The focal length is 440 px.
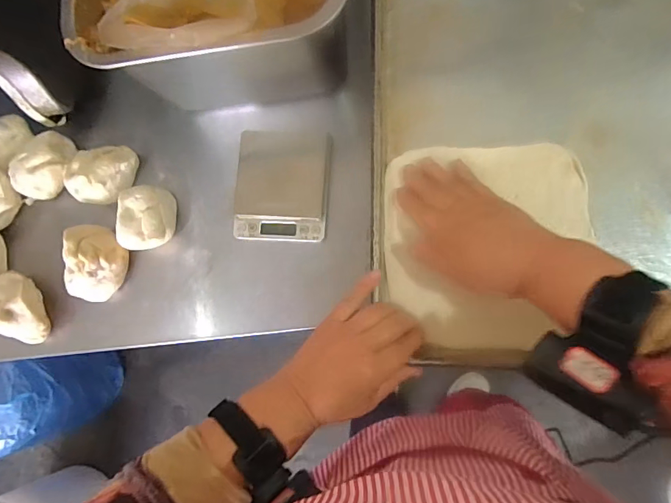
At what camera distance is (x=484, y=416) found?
0.40 metres

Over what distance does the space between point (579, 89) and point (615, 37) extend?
0.198 ft

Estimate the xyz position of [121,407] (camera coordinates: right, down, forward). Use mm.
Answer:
(-649, 472, 1321)

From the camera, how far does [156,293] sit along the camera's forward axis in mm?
521

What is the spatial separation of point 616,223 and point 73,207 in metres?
0.63

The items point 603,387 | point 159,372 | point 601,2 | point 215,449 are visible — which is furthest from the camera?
point 159,372

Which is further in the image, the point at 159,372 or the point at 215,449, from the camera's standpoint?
the point at 159,372

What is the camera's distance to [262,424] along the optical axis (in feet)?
1.13

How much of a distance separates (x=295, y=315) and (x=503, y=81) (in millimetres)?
329

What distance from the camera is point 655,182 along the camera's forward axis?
39.8 centimetres

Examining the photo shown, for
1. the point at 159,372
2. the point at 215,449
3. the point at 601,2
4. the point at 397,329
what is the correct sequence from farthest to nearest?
1. the point at 159,372
2. the point at 601,2
3. the point at 397,329
4. the point at 215,449

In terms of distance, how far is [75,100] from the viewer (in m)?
0.53

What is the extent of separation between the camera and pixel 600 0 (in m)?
0.43

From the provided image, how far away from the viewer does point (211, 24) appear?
0.33 metres

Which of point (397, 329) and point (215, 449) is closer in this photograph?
point (215, 449)

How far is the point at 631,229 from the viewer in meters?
0.40

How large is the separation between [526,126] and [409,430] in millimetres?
321

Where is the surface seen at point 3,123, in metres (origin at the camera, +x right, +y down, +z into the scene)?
(-0.411, -0.159, 0.539)

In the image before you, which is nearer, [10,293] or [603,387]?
[603,387]

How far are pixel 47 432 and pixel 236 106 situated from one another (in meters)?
1.03

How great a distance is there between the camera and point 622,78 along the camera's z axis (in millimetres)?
418

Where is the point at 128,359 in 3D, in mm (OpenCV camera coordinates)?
(-639, 334, 1346)

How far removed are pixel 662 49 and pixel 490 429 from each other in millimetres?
388
